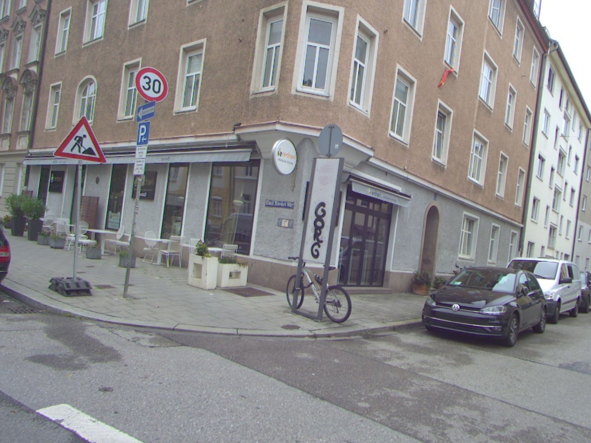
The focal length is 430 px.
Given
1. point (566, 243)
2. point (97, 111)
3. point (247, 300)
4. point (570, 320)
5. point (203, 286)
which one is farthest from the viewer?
point (566, 243)

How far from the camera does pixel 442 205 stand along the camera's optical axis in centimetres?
1601

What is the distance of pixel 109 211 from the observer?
55.4 ft

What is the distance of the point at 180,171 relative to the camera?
1471 cm

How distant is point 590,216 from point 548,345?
39.0 metres

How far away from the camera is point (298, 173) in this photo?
10.5 metres

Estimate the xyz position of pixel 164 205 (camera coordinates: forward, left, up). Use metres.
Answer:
(14.38, 4.18, 0.48)

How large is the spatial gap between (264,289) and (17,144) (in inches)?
795

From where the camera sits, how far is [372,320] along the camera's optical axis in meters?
8.20

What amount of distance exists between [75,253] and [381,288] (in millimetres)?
9749

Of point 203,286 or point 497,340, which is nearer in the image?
point 497,340

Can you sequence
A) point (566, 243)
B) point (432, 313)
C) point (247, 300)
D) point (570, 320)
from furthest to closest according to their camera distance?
point (566, 243) → point (570, 320) → point (247, 300) → point (432, 313)

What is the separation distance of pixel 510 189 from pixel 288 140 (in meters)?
16.3

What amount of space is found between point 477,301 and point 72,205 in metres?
18.0

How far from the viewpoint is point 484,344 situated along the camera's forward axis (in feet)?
24.9

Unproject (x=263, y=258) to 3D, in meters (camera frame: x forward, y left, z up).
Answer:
(11.05, 0.79, -0.92)

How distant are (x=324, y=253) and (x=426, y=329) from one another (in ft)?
9.26

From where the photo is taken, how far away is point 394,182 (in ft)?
43.8

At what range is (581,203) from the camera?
3666 cm

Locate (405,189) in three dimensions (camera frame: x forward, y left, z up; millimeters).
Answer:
(13848, -3634, 1033)

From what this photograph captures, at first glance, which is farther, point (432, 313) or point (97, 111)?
point (97, 111)

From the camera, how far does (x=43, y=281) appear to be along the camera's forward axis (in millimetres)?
8934
